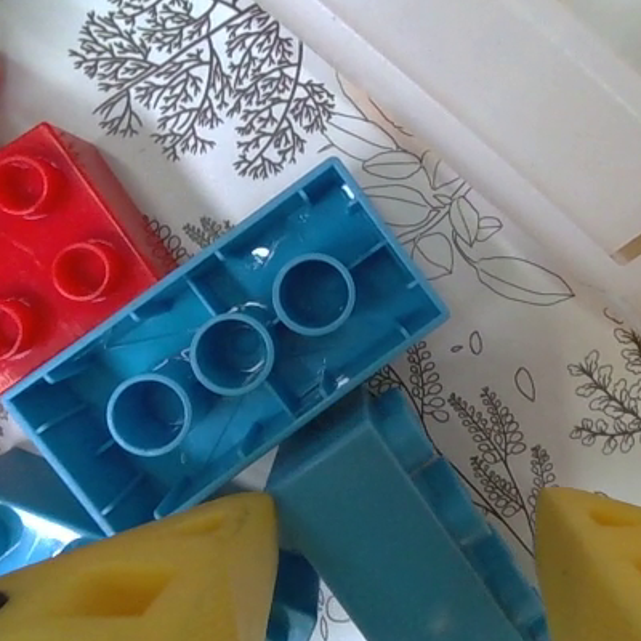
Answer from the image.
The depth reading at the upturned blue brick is 101 millimetres.
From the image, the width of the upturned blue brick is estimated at 31 millimetres.
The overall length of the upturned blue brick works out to 63 millimetres.
